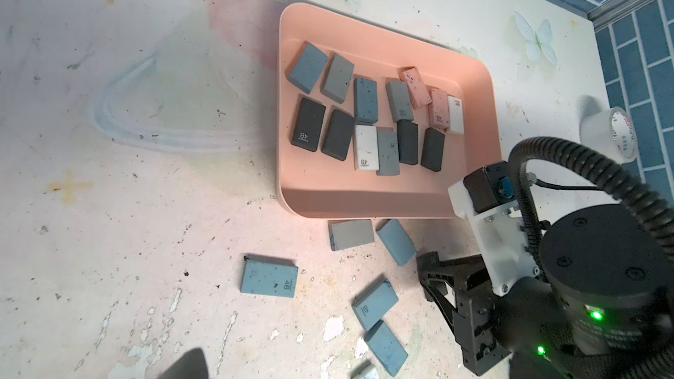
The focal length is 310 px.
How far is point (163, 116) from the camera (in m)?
0.252
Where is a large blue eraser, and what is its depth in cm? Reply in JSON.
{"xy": [269, 279], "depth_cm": 25.9}
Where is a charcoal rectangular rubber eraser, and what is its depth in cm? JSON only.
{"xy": [339, 130], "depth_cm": 30.7}
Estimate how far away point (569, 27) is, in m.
0.602
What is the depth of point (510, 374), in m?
0.093
